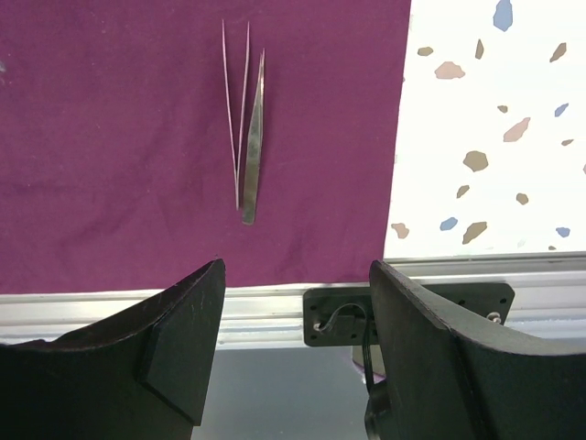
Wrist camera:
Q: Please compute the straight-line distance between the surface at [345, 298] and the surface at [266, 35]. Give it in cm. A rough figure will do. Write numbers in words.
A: Twenty-three centimetres
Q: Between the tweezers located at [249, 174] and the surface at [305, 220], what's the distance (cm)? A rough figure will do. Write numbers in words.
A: Six centimetres
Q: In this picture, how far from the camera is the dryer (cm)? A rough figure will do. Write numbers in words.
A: No dryer in this image
